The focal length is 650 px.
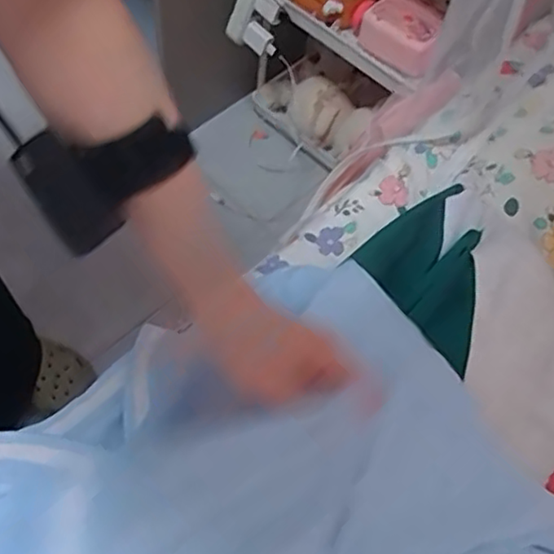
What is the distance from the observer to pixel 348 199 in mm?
651

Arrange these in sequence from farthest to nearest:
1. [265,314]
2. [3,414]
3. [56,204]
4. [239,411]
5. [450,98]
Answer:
[3,414]
[450,98]
[239,411]
[265,314]
[56,204]

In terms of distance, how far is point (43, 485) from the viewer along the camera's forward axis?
46.6cm

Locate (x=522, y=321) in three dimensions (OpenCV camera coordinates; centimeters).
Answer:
(19.8, 3.5, 52.7)

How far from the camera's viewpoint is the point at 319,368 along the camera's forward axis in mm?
399

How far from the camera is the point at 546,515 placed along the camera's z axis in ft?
1.44

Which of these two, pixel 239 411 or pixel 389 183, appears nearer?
pixel 239 411

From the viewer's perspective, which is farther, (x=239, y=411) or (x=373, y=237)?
(x=373, y=237)

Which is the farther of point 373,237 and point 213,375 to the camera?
point 373,237

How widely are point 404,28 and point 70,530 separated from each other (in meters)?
0.87

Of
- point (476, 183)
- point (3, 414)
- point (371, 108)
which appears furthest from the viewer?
point (371, 108)

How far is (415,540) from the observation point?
439mm

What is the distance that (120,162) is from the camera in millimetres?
380

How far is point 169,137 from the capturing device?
0.39m

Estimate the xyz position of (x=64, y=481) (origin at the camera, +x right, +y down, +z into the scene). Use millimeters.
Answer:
(-149, 143, 469)

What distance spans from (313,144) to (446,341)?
2.695 feet

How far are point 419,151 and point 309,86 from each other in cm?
61.1

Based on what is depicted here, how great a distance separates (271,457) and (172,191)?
0.650ft

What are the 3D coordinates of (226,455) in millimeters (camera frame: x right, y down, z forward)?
(-36, 125, 469)

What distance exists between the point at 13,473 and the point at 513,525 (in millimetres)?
343

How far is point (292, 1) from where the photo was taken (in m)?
1.05

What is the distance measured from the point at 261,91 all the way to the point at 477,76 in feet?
2.19

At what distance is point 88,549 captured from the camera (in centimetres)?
45.1
